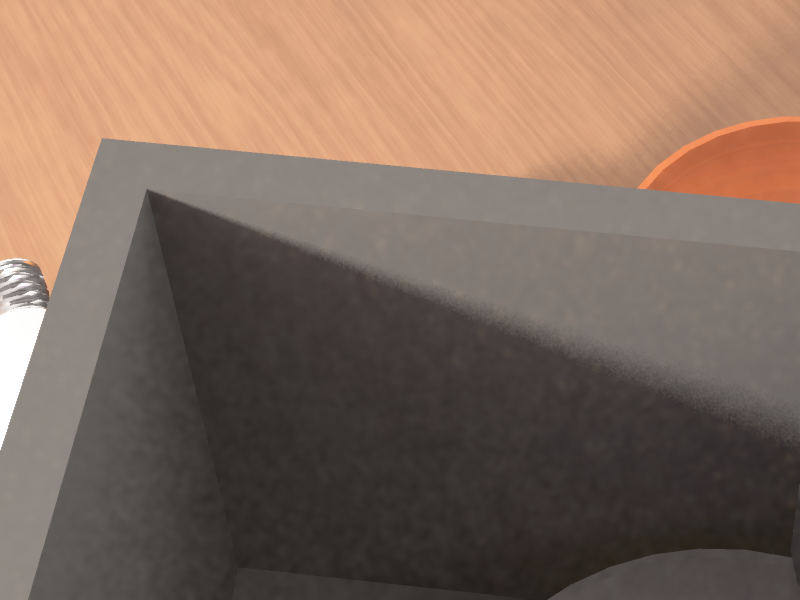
- the spot at (622, 557) range from camera (inches): 15.6
- Distance (the spot at (210, 125), the spot at (543, 552)) (inches): 10.6
- estimated depth of the spot at (210, 125) (inches): 22.2
- farther of the spot at (543, 552) and the spot at (432, 183): spot at (543, 552)
- the spot at (769, 130) z distance from camera (inches): 20.2
